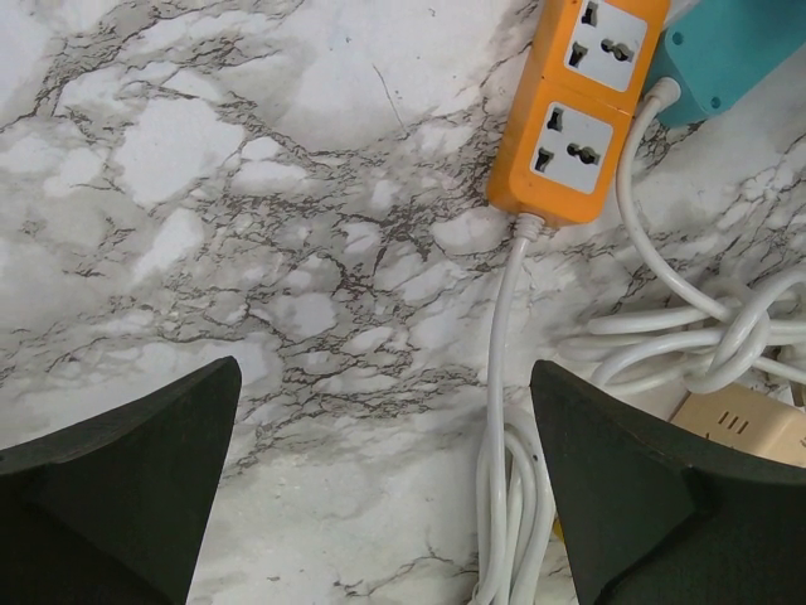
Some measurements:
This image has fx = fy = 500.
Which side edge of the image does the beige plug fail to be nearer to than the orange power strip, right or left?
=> Left.
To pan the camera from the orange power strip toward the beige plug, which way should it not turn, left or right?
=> Left.
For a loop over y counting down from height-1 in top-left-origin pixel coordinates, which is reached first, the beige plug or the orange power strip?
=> The beige plug.
